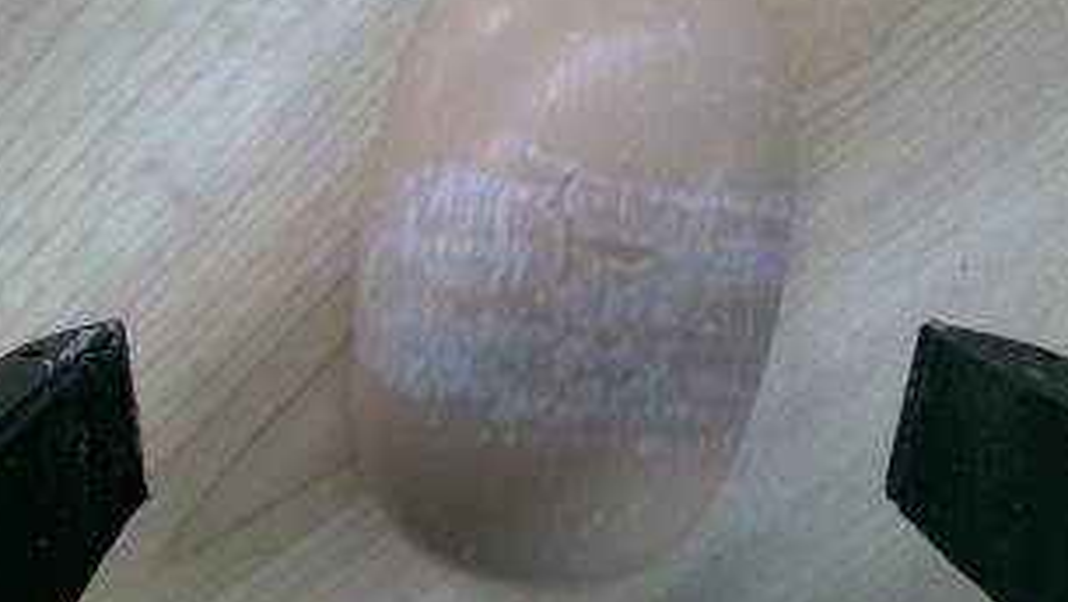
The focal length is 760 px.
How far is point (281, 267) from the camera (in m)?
0.121
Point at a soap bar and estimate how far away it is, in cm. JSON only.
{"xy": [576, 232], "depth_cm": 8.9}
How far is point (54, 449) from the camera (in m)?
0.073
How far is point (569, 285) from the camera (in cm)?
9.1
